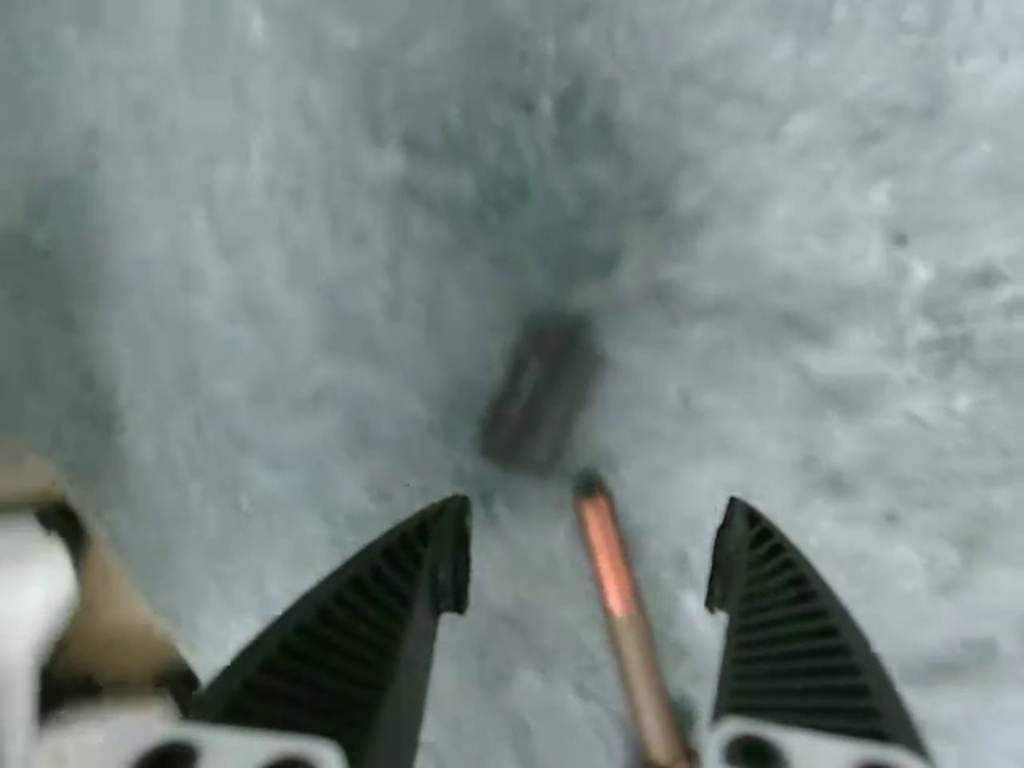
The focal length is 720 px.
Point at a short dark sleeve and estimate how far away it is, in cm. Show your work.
Location: (541, 391)
Edges: (510, 468), (573, 314)
Size in pixels = sqrt((573 - 510)**2 + (468 - 314)**2) = 166 px
True size ~ 4.1 cm
Depth = focal length * true size / size in pixels = 720 * 4.1 / 166 = 17.8 cm
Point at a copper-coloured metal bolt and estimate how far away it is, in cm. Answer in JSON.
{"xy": [618, 592], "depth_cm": 17.1}
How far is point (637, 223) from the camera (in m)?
0.17
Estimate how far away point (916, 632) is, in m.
0.17
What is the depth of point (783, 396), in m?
0.17
